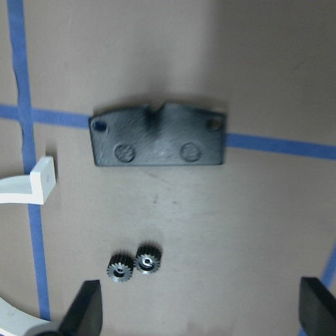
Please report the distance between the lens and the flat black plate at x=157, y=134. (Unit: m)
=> 0.193 meters
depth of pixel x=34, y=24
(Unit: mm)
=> 174 millimeters
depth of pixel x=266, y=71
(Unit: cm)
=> 17.8 centimeters
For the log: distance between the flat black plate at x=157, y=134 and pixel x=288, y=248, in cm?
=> 13.4 centimeters
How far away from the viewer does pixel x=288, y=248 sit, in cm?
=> 24.1 centimeters
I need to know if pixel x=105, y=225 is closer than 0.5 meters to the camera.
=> Yes
